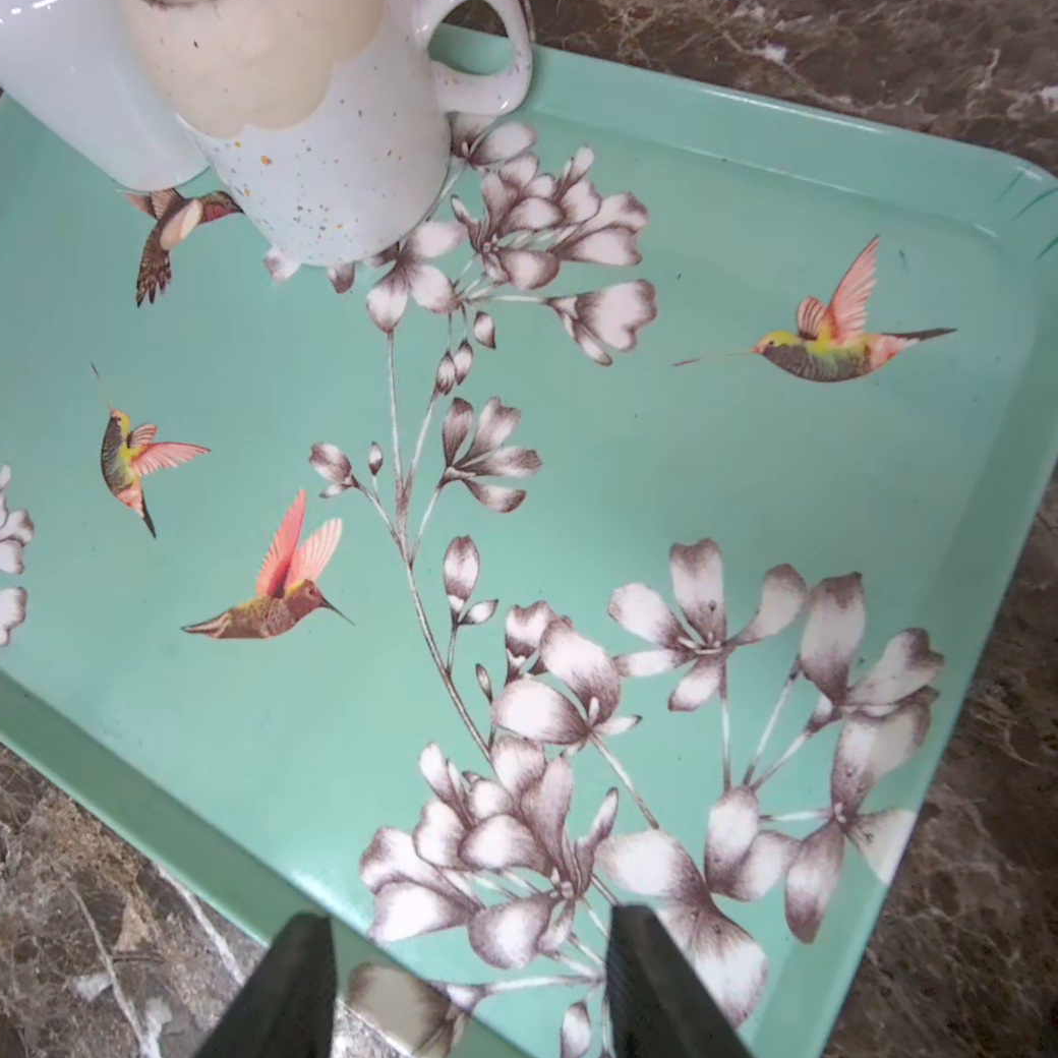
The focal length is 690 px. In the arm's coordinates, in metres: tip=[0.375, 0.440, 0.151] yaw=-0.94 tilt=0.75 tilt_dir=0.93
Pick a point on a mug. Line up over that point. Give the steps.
Mug: at (292, 68)
Where the gripper would land: (571, 826)
Gap right in the picture ≈ -0.064 m
Gap up in the picture ≈ 0.203 m
Picture right, in the arm's axes = (cos(yaw), sin(yaw)) = (cos(-0.94), sin(-0.94)) = (0.590, -0.808)
Picture up, in the arm's axes = (-sin(yaw), cos(yaw)) = (0.808, 0.590)
Move = gap right × picture right + gap up × picture up = -0.064 × (0.590, -0.808) + 0.203 × (0.808, 0.590) = (0.126, 0.171) m
New position = tip + move = (0.375, 0.440) + (0.126, 0.171) = (0.501, 0.611) m
Distance to move = √(0.126² + 0.171²) = 0.212 m
Lined up before the move (within 0.02 m)? 0.212 ≥ 0.02, so no
